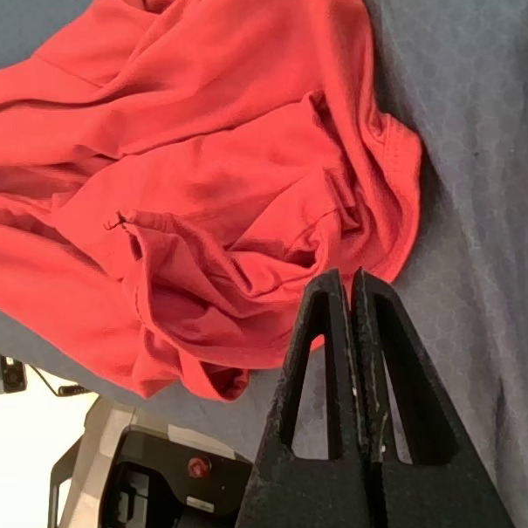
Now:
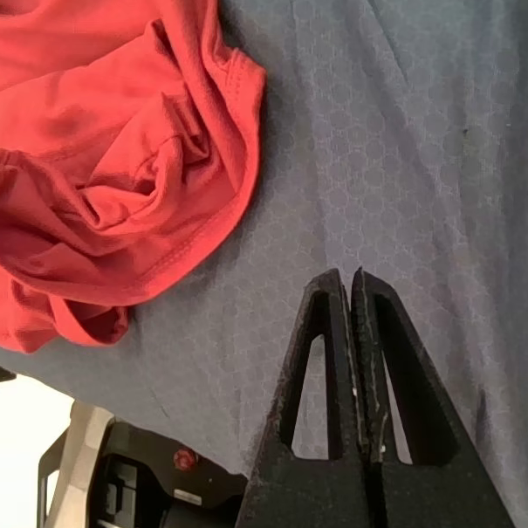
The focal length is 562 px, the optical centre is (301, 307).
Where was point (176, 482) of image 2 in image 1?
[189, 489]
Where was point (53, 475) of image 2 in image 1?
[66, 483]
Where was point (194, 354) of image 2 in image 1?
hidden
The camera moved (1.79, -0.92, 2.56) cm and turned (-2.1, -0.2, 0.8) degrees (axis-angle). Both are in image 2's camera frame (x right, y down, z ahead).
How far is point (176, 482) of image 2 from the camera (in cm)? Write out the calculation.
Match in image 1: (189, 489)
Lens distortion: small
Corrected for the turn = (189, 489) rotated by (2.1, 0.2, -0.8) degrees = (195, 468)
Parallax in x = 195 - 176 = 19 px
Pixels from centre = 195 - 301 = -106 px
Depth = (focal length · move right - pixels from centre · move ahead) / parallax = (562 · 1.79 - (-106) · 2.56) / 19 = (1005.98 - (-271.36)) / 19 = 1277.34 / 19 = 67.2 cm
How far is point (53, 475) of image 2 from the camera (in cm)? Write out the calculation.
Match in image 1: (66, 483)
Lens distortion: small
Corrected for the turn = (66, 483) rotated by (2.1, 0.2, -0.8) degrees = (73, 464)
Parallax in x = 73 - 53 = 20 px
Pixels from centre = 73 - 301 = -228 px
Depth = (focal length · move right - pixels from centre · move ahead) / parallax = (562 · 1.79 - (-228) · 2.56) / 20 = (1005.98 - (-583.68)) / 20 = 1589.66 / 20 = 79.5 cm
